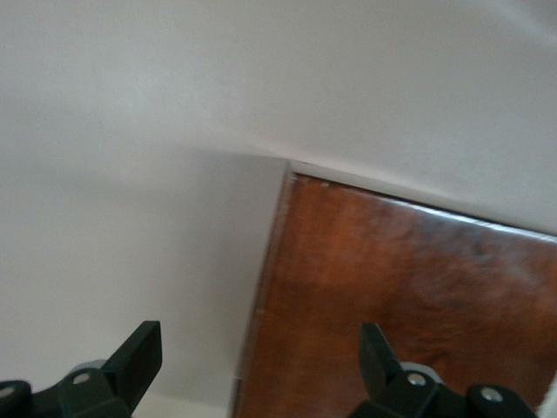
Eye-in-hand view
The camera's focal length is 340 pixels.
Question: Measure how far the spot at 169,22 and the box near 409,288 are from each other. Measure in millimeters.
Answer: About 417 mm.

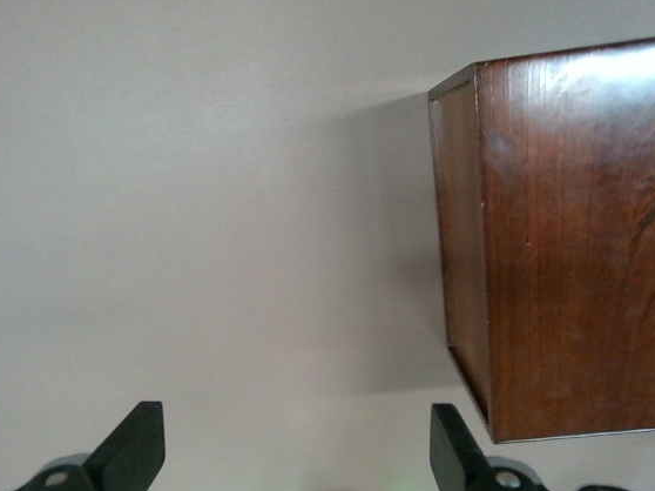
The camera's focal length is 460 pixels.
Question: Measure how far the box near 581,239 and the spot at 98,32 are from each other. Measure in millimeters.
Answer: About 594 mm.

